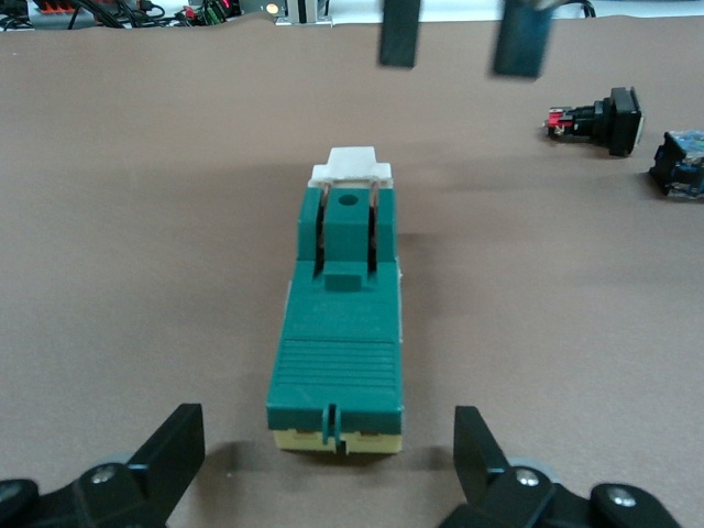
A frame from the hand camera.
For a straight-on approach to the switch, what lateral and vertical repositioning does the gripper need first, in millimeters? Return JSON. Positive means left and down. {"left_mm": -6, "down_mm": -41}
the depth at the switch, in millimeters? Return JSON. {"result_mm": 152}
